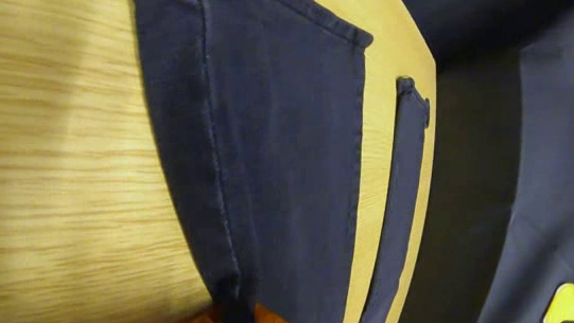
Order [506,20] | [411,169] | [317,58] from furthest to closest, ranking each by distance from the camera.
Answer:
[506,20], [411,169], [317,58]

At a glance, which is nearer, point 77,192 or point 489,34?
point 77,192

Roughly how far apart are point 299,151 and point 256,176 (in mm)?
35

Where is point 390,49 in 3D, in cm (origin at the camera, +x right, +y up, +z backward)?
(10.8, 12.8, -31.2)

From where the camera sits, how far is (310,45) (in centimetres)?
16.4

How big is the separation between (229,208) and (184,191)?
0.76 inches

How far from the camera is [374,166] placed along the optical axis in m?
0.28

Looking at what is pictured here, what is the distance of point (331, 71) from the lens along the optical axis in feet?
0.61

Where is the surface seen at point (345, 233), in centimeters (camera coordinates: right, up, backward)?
(4.1, -5.6, -22.6)

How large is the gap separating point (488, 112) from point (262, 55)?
1.843ft

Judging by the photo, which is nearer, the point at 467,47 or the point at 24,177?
the point at 24,177

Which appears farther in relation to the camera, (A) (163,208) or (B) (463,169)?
(B) (463,169)

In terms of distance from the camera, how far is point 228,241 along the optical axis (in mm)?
126

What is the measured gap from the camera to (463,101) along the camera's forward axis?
57.6cm

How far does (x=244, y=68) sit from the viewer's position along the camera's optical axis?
122 mm

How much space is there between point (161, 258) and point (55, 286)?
4.0 cm

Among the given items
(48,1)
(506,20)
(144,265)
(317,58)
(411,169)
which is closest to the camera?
(48,1)

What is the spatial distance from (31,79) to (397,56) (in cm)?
34.4

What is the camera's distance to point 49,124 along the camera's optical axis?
0.07 m

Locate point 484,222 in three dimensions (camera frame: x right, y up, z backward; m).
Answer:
(0.368, -0.123, -0.535)

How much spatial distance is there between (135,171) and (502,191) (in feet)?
2.00

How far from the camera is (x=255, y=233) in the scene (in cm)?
13.9

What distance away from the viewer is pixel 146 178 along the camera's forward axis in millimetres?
100
